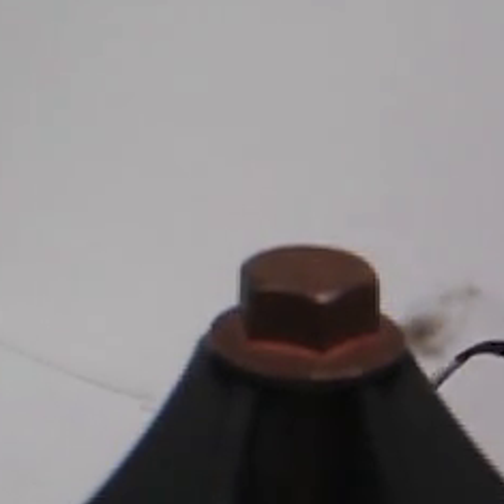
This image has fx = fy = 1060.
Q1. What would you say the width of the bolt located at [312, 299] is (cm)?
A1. 1.4

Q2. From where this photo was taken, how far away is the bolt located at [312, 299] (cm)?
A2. 10.4

